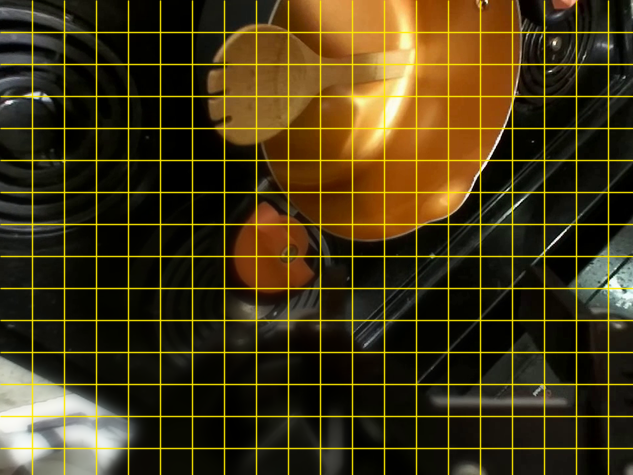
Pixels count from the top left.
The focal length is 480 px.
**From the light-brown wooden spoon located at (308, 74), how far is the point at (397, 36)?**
Going straight from the light-brown wooden spoon located at (308, 74) to the point at (397, 36) covers 20.9 cm.

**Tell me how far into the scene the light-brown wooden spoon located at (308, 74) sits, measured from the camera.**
The light-brown wooden spoon located at (308, 74) is at a depth of 28.7 cm.

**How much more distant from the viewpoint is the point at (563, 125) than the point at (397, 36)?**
The depth of the point at (563, 125) exceeds that of the point at (397, 36) by 18.4 cm.

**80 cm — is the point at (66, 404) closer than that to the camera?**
Yep.

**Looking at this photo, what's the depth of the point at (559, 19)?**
Relative to the camera, the point at (559, 19) sits at a depth of 35.5 cm.

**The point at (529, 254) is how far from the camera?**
From where the picture was taken, the point at (529, 254) is about 59.3 cm away.

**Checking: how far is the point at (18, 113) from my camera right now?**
From the viewpoint of this photo, the point at (18, 113) is 32.5 cm away.

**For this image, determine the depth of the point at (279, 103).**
The distance between the lens and the point at (279, 103) is 27.4 cm.

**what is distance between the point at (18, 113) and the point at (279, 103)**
The distance of the point at (18, 113) from the point at (279, 103) is about 17.8 cm.

